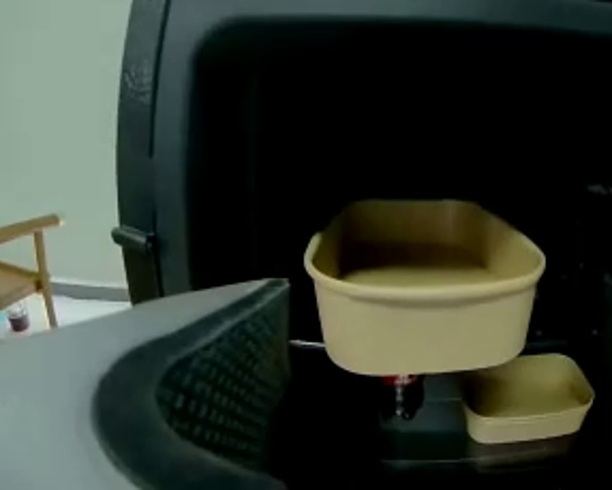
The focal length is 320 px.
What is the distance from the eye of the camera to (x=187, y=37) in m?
0.101

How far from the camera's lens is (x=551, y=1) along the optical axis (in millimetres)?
60

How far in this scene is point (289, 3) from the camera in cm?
8.9

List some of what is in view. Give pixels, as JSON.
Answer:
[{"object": "tan oval container", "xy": [426, 281]}, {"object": "smaller tan container", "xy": [527, 399]}]

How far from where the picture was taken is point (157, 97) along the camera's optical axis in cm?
11.1

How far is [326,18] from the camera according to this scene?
0.089 meters

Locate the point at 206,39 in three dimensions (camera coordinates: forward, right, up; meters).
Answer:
(0.102, -0.039, 0.065)

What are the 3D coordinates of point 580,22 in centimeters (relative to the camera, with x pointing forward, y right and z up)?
(5.9, 8.4, 6.8)

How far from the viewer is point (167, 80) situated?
0.108 meters

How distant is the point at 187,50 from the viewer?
0.338 feet

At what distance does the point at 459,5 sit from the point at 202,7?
0.088m

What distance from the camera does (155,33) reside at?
0.104 metres
